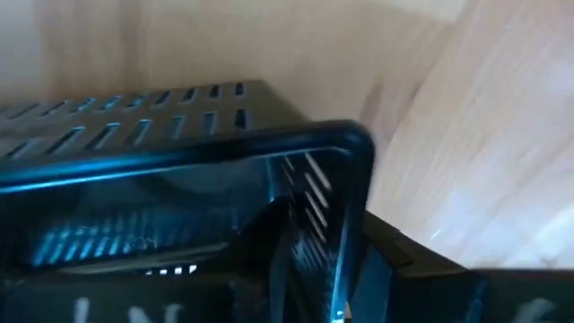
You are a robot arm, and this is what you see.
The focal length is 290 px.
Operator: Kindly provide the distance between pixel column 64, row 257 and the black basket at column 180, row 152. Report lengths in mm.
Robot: Just about 114 millimeters.
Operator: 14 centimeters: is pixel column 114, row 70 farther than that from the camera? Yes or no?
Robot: no
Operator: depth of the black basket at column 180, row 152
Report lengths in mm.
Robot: I'd estimate 53 millimeters.
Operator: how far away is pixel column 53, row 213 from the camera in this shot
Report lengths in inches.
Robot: That's 4.4 inches.
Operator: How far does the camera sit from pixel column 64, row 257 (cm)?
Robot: 12.5 centimeters or so.
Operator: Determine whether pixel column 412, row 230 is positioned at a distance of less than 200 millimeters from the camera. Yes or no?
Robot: yes
